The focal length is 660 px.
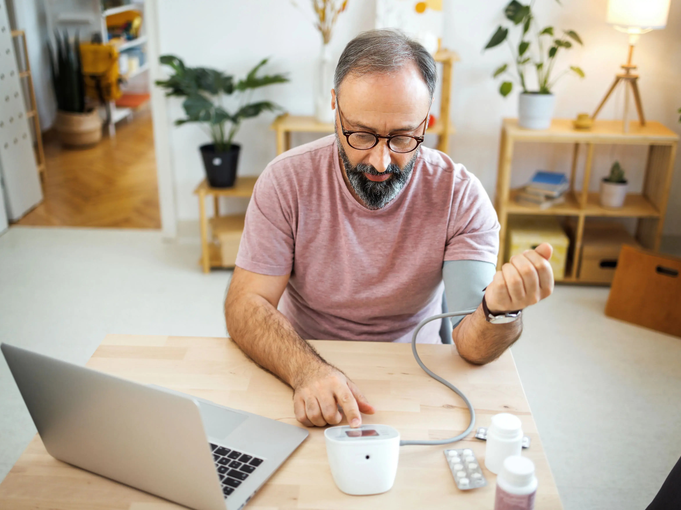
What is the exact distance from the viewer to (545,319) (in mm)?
2878

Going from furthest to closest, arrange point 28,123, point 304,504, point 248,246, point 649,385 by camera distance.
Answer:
point 28,123 → point 649,385 → point 248,246 → point 304,504

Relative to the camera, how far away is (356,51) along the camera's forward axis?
4.15 feet

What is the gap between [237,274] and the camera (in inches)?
55.8

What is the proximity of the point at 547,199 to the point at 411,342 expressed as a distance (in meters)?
2.06

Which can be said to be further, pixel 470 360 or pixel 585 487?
pixel 585 487

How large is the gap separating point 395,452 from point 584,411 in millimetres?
1578

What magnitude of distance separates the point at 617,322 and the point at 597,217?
0.86 metres

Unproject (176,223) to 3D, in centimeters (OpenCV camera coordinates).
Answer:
(-90, -17, 365)

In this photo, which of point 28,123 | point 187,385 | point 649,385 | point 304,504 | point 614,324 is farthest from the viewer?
point 28,123

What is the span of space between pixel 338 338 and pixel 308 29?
2181mm

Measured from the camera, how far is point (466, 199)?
4.62 ft

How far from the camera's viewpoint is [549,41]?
318 cm

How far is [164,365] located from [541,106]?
7.61ft

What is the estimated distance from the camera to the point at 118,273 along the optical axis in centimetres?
330

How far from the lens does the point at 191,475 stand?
2.72 feet

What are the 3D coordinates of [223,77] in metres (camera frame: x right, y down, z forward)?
(-0.56, -0.85, 3.19)

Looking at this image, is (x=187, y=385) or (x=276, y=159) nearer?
(x=187, y=385)

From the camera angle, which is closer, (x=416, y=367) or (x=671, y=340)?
(x=416, y=367)

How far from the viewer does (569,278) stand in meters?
3.19

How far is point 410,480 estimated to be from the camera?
921 mm

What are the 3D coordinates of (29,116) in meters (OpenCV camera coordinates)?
(-2.02, -0.90, 4.34)

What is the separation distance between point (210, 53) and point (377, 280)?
90.3 inches
